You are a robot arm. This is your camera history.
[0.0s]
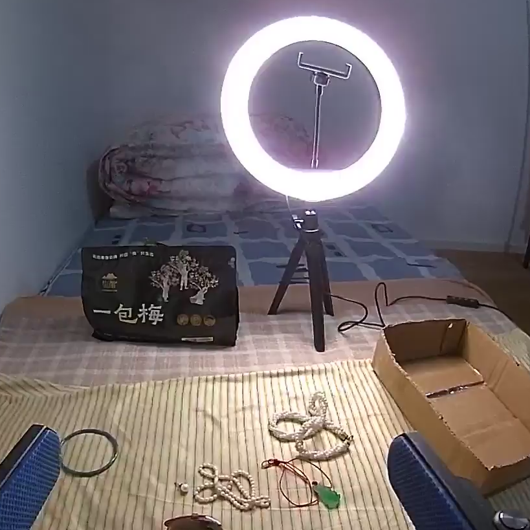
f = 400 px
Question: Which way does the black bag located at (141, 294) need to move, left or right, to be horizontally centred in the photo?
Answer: Right

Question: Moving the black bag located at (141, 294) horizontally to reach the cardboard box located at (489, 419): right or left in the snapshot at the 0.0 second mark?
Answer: Right

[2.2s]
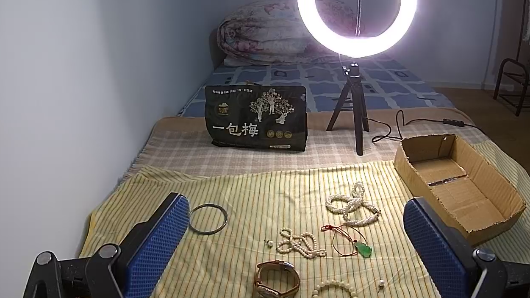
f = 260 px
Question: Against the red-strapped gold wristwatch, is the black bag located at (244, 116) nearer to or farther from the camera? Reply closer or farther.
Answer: Farther

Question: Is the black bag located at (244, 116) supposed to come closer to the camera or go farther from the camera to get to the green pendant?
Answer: Closer

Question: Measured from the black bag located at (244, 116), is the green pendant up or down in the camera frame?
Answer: Down

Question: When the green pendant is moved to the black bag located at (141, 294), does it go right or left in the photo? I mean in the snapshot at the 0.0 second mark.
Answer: Left

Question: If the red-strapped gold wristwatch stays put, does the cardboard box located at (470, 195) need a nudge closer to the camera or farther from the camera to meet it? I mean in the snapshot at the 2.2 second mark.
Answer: Closer

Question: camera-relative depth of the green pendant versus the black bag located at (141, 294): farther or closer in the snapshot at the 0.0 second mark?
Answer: Closer

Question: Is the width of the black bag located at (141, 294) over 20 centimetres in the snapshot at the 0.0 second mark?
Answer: No

